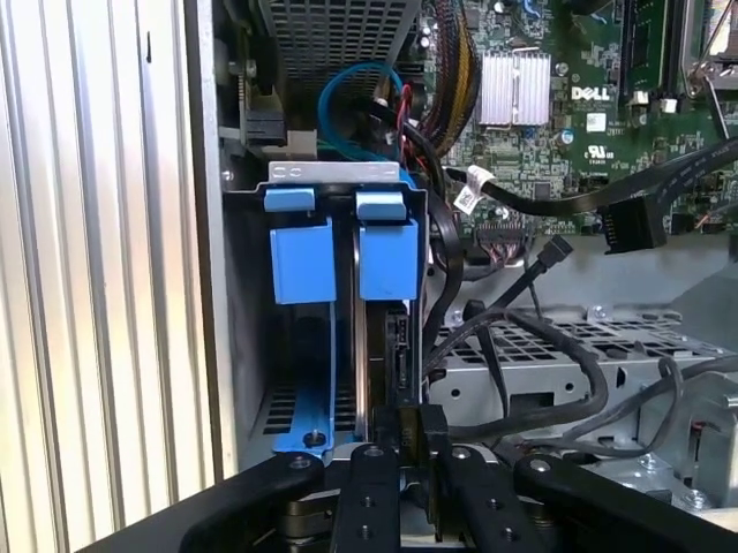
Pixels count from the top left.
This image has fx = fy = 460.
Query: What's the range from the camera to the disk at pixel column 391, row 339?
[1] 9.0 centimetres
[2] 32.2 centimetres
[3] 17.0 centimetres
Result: 3
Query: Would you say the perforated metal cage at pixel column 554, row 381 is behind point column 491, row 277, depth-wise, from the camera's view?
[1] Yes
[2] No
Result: 2
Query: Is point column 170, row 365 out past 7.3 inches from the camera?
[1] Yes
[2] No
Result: 1
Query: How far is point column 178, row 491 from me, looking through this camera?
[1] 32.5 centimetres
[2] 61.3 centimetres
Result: 1
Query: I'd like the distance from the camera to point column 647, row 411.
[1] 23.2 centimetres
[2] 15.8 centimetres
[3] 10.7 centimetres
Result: 1
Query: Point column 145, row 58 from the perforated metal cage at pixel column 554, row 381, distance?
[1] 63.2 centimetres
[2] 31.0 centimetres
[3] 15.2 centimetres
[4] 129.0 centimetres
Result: 2
